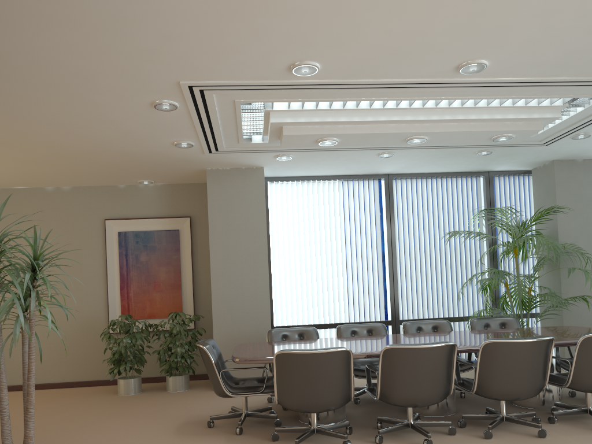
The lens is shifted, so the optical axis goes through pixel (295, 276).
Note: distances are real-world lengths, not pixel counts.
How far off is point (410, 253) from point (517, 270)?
63.2 inches

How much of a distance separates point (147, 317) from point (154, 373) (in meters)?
0.86

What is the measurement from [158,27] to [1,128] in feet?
8.74

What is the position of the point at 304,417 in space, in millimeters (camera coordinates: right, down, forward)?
(84, 1404, 5082)

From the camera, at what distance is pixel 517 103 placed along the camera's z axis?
5.03 meters

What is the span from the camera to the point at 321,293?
25.9ft

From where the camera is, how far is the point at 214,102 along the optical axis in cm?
451

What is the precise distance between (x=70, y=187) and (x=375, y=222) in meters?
4.71

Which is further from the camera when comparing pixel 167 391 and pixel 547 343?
pixel 167 391

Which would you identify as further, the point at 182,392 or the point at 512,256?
the point at 512,256

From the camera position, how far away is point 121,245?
7747 mm

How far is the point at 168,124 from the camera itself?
16.7 feet

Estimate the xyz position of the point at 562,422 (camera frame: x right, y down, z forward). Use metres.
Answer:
(2.46, 1.35, 4.71)

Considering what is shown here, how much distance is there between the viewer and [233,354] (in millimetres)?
4880

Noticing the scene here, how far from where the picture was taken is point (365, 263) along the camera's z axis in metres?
7.94

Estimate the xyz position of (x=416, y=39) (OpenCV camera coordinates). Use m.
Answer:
(0.84, -1.65, 3.54)

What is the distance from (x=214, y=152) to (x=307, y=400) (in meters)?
3.38

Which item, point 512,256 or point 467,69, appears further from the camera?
point 512,256

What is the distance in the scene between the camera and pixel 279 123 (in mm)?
4911

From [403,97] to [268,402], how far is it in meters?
3.67

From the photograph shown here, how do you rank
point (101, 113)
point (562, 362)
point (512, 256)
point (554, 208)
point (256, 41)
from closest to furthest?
point (256, 41), point (101, 113), point (562, 362), point (554, 208), point (512, 256)

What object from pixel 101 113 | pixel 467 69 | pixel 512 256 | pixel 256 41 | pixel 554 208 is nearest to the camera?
pixel 256 41

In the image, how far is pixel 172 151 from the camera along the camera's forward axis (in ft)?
19.9
